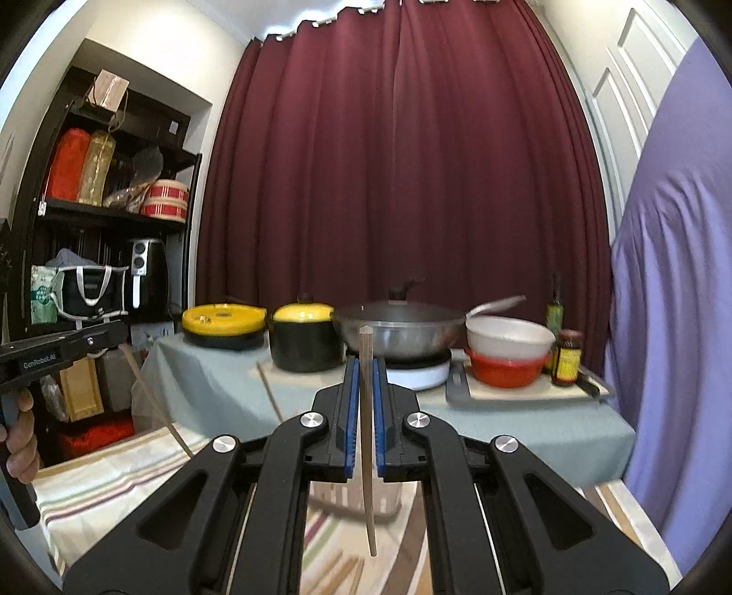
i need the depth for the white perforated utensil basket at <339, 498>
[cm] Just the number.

33.5

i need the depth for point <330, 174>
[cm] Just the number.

105.8

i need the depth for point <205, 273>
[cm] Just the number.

117.6

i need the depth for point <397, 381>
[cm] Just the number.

55.6

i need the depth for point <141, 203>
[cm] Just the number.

81.4

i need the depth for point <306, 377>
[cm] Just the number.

68.0

